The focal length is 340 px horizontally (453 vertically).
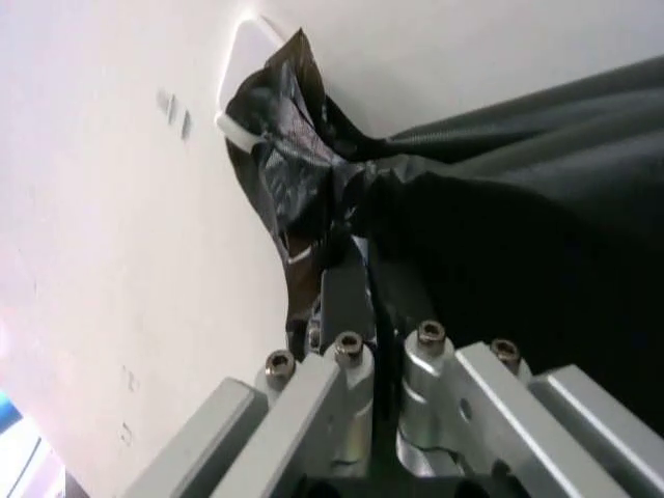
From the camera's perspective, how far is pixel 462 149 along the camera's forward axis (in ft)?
0.442

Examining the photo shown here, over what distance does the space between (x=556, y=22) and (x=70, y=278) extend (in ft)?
1.590

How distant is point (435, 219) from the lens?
131 millimetres

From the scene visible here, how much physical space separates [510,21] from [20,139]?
0.440 metres

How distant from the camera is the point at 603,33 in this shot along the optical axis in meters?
0.120

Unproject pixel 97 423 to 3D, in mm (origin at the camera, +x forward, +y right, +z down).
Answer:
(523, -361, 201)

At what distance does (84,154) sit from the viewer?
298 millimetres

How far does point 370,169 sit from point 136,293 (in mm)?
303

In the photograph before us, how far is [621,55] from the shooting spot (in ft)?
0.391

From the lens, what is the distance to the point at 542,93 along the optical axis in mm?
132

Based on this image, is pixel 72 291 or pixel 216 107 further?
pixel 72 291

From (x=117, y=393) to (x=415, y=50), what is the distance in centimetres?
48.3

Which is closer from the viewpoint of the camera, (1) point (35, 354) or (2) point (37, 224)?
(2) point (37, 224)

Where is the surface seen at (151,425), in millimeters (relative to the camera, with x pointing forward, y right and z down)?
(428, -225, 166)

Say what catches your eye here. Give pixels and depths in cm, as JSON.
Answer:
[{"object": "white wall hook", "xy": [245, 42], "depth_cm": 18.8}]

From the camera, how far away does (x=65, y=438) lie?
0.624 m

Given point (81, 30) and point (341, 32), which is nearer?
point (341, 32)

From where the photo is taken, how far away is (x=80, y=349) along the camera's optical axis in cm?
45.4
